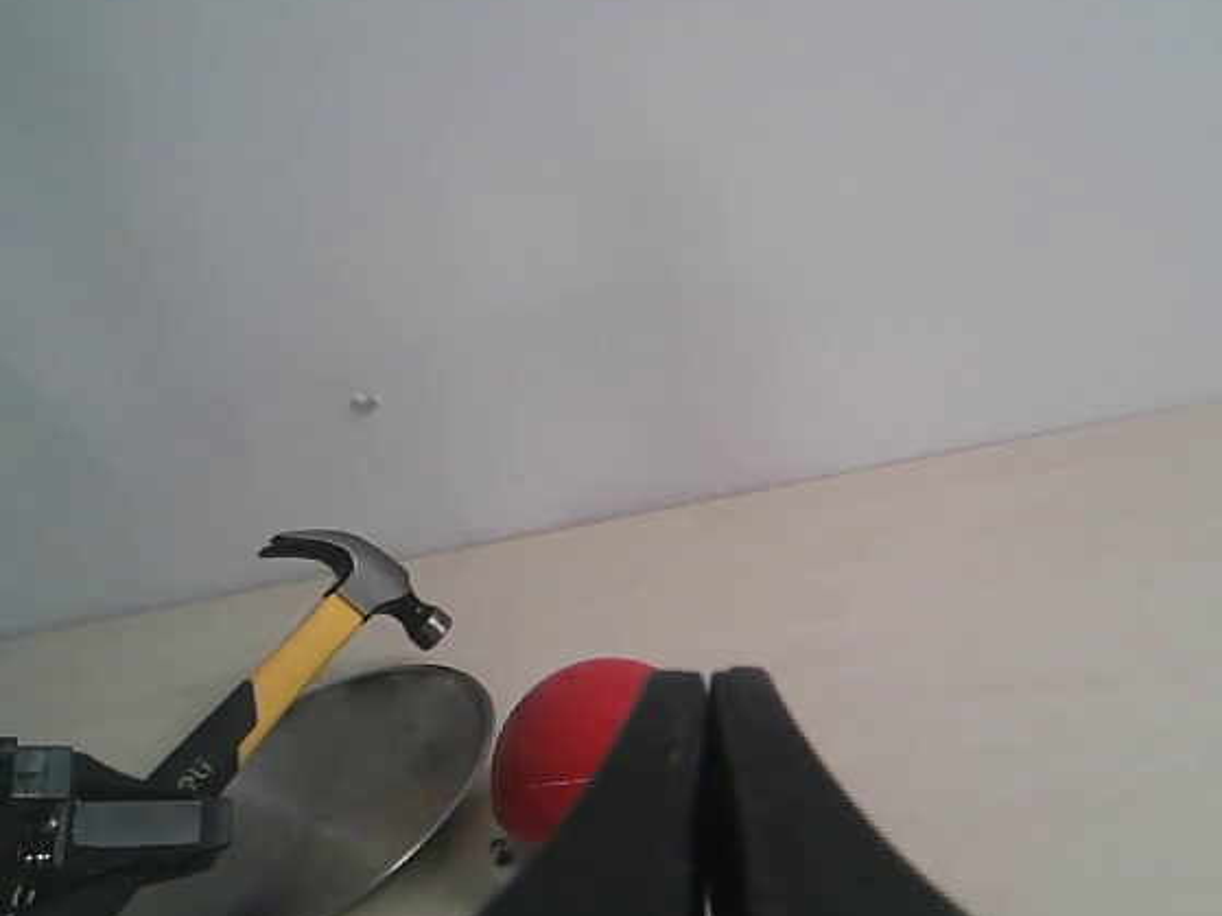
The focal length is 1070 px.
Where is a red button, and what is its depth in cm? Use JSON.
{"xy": [567, 766], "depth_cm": 40.1}
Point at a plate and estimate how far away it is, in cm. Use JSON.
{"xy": [329, 807], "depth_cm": 54.5}
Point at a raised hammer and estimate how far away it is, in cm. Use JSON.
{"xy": [329, 624], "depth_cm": 48.7}
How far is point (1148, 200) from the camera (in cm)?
57.9
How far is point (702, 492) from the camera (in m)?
0.728
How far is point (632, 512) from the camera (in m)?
0.747
